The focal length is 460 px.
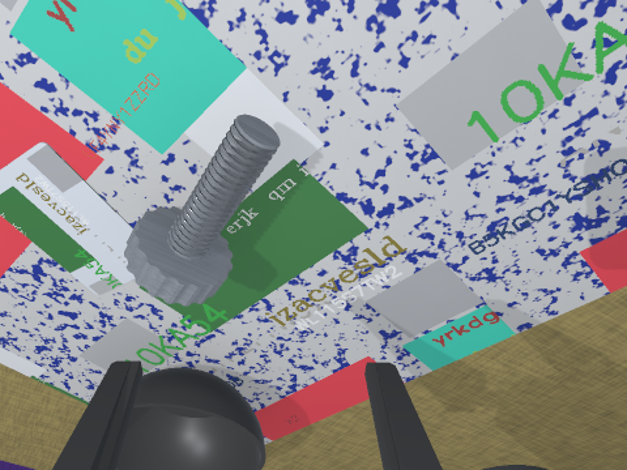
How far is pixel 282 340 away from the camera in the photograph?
0.288 meters

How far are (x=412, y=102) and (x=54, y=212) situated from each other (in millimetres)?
178

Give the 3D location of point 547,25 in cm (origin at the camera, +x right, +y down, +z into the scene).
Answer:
(8.4, -7.6, 17.5)

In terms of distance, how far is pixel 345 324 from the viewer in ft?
0.916

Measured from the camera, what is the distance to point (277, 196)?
0.721ft

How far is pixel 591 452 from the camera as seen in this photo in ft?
1.247

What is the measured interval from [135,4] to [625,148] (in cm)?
20.7

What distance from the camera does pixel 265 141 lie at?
0.169 meters

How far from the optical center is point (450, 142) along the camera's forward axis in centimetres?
20.4

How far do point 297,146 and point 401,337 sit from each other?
145 mm

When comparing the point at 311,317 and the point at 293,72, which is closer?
the point at 293,72

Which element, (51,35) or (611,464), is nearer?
(51,35)

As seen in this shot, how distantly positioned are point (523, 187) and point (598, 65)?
56 mm

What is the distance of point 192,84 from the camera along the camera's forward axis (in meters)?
0.184

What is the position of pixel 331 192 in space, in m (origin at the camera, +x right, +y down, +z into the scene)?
(0.008, -0.020, 0.219)

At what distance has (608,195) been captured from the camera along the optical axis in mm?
223

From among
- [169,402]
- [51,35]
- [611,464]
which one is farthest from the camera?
[611,464]
